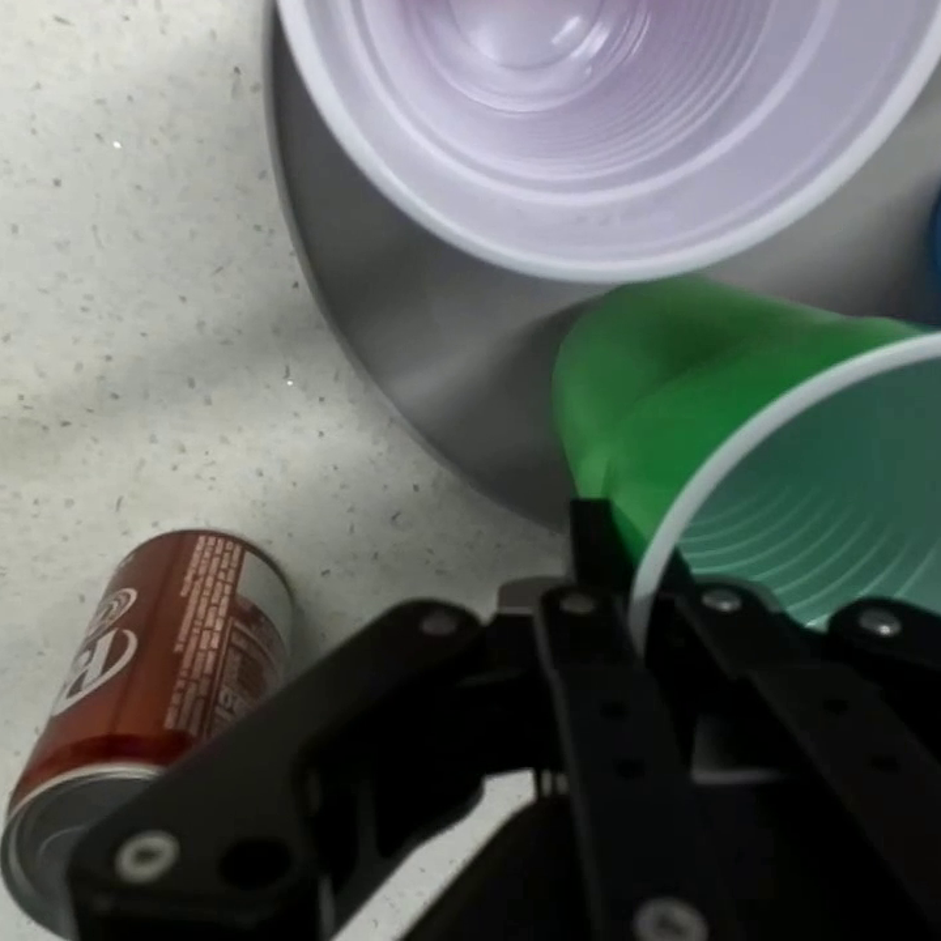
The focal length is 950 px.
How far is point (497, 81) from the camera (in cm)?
23.8
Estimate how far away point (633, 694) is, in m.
0.099
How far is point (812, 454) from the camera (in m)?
0.216
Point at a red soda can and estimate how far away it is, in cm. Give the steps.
Position in the image: (182, 655)
Endpoints: (1, 861), (261, 551)
Apparent span = √((261 − 1)² + (861 − 551)²) = 405 px
Actual span ≈ 10.5 cm
Distance from the camera = focal length × actual span / apparent span = 950 × 10.5 / 405 = 24.6 cm
